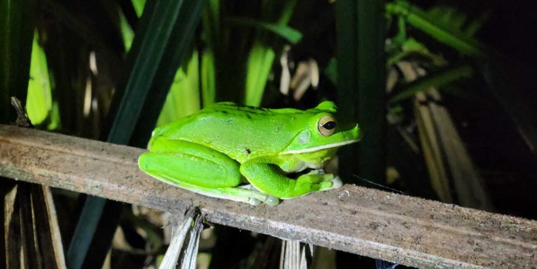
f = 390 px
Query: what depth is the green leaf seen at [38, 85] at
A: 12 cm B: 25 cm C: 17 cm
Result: B
